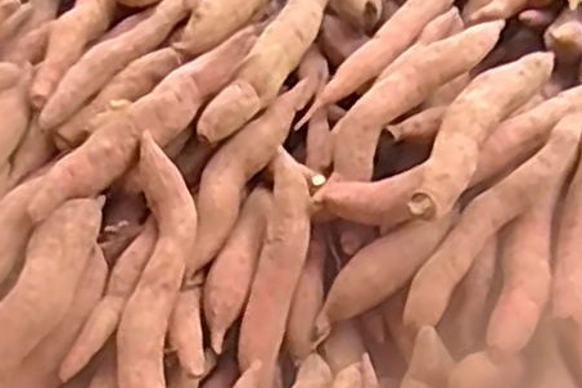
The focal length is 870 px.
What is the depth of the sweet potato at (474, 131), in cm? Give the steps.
Edge pixels: (539, 52), (414, 216)
Actual span ≈ 15.6 cm
Apparent span = √((539 − 414)² + (216 − 52)²) = 206 px
Depth = focal length × actual span ÷ apparent span = 870 × 15.6 ÷ 206 = 65.9 cm
